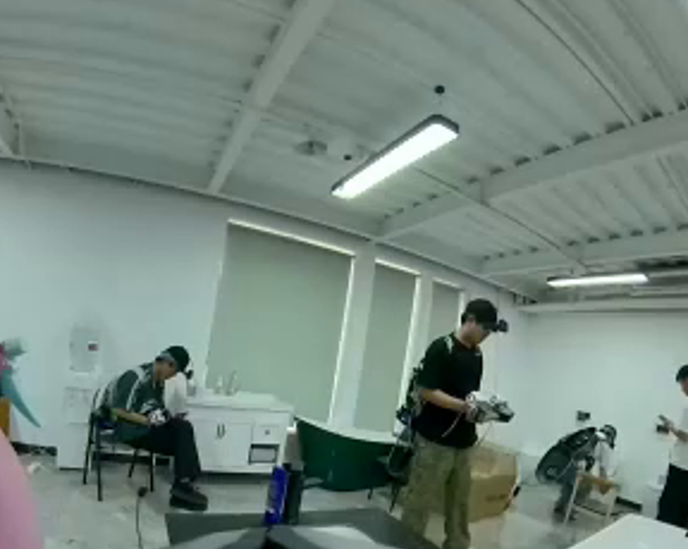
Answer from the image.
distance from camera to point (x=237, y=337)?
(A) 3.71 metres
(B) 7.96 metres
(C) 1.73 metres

A

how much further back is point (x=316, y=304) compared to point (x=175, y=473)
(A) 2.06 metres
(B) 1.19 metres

A

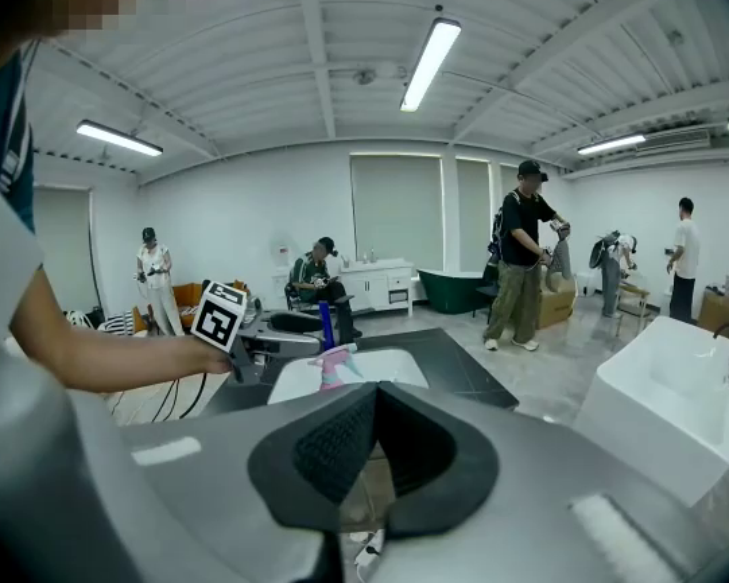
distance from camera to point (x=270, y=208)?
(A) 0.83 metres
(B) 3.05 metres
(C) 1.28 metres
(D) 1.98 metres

B

